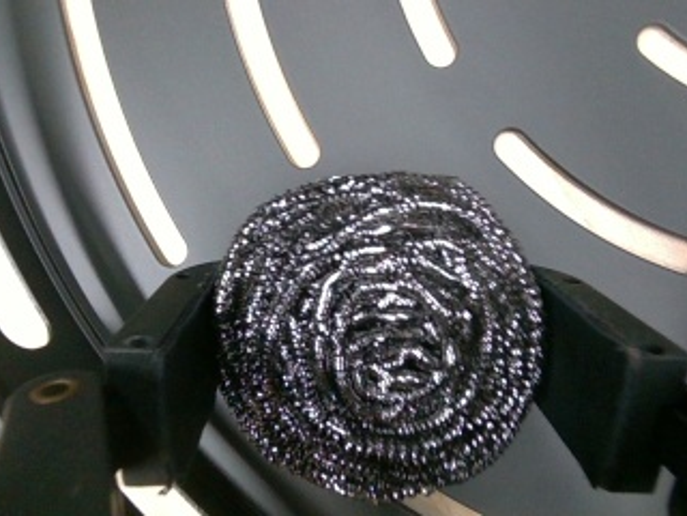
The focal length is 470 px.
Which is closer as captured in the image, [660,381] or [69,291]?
[660,381]

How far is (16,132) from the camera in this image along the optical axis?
0.113 metres

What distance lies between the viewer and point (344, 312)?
0.066 meters

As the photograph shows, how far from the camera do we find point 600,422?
0.068m

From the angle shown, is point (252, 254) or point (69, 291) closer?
point (252, 254)

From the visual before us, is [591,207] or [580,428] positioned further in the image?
[591,207]

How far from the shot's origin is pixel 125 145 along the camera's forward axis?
0.376 ft

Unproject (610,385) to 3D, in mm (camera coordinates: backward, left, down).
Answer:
(-66, -37, 18)

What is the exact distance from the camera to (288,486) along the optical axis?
0.109 metres

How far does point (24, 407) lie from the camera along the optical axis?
0.057 m

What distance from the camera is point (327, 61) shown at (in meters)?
0.114

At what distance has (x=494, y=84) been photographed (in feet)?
0.374

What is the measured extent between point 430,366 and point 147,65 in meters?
0.100

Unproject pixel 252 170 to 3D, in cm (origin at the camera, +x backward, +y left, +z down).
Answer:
(-11.5, 2.3, -2.2)

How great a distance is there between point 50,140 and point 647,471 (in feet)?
0.455

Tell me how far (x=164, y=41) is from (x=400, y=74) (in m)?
0.059

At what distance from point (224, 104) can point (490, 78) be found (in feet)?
0.214

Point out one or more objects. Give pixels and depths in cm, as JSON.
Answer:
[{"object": "steel wool scourer", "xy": [381, 345], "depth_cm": 6.6}]
